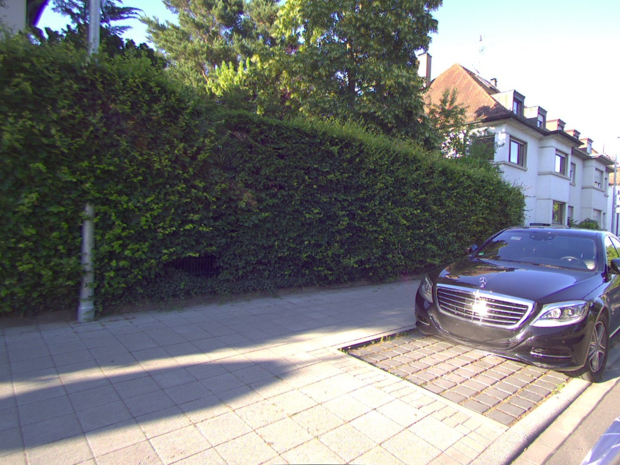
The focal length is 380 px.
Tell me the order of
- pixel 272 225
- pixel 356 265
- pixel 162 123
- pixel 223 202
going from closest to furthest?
pixel 162 123
pixel 223 202
pixel 272 225
pixel 356 265

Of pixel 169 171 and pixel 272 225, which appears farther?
pixel 272 225

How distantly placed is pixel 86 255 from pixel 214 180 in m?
1.93

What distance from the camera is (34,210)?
4397mm

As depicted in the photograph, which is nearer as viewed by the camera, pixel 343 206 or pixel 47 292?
pixel 47 292

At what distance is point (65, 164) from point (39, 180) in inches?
12.4

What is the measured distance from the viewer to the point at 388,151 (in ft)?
25.8

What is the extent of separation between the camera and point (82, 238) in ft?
15.6

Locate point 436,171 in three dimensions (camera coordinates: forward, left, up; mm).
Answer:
(9220, -3070, 1425)

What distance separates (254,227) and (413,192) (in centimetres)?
385

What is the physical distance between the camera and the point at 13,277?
4340 millimetres

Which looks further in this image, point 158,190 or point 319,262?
point 319,262

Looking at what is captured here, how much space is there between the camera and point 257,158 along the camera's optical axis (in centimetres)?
604

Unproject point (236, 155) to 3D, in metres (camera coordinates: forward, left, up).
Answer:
(5.93, 1.13, 1.14)

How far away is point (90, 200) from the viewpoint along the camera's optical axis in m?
4.73

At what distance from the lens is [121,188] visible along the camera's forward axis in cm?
489

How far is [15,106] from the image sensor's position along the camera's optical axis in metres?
4.13

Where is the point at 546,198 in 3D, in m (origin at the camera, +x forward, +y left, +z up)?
(22.44, -14.05, 1.93)

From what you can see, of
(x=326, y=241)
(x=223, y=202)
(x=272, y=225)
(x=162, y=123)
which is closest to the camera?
(x=162, y=123)

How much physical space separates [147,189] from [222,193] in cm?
108

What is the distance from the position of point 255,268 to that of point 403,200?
3783 mm

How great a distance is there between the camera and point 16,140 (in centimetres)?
410

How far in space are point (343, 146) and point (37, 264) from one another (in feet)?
16.3
